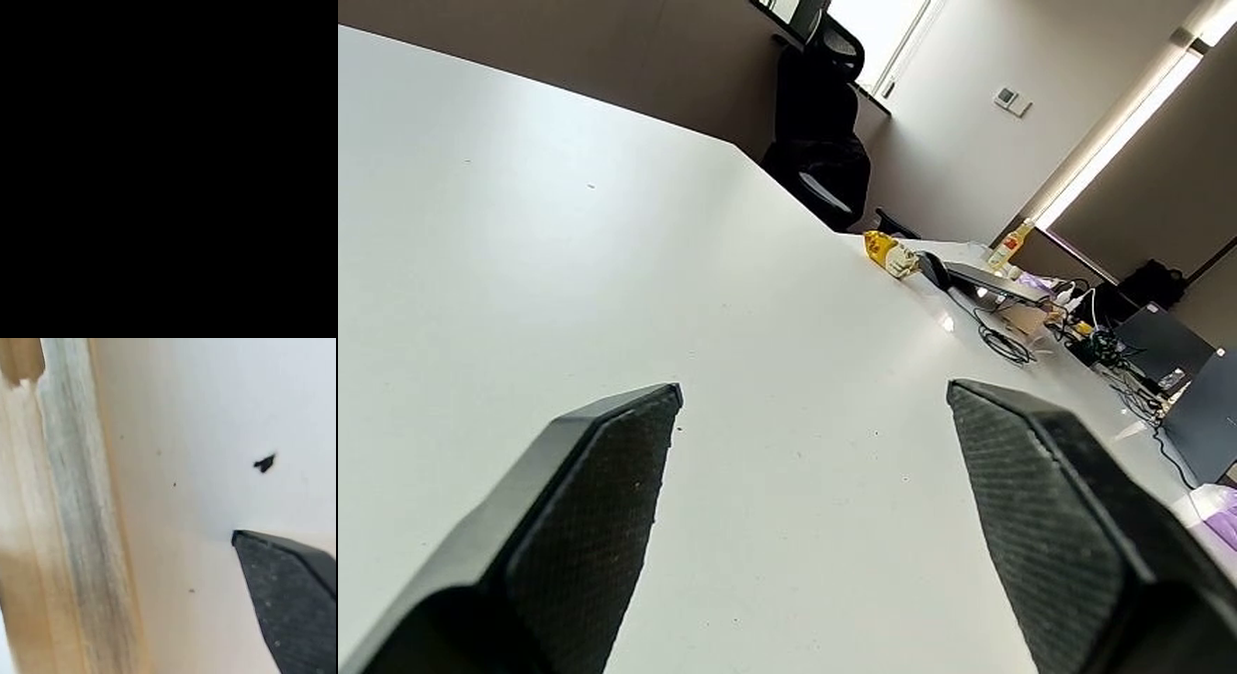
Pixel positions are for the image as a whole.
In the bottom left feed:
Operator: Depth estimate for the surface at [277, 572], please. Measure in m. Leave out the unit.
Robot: 0.077
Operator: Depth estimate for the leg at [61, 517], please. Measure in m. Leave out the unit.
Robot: 0.073
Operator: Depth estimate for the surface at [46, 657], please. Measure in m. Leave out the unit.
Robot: 0.074
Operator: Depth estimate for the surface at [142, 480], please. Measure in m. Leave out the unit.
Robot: 0.098
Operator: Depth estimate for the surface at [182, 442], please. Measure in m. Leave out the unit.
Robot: 0.100
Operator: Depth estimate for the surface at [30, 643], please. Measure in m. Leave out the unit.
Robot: 0.073
